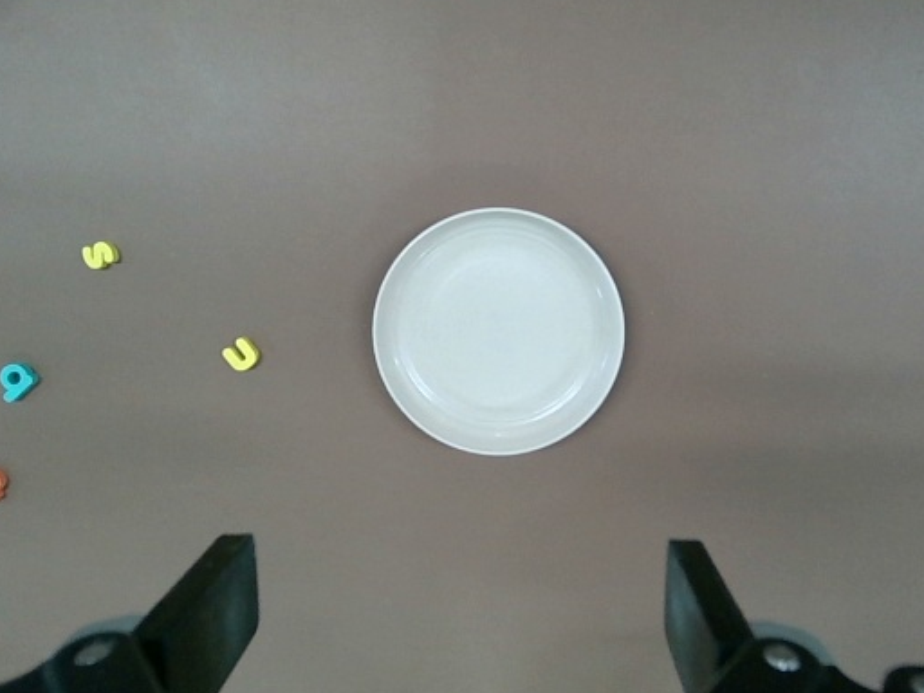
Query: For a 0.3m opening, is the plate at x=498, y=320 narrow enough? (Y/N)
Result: Y
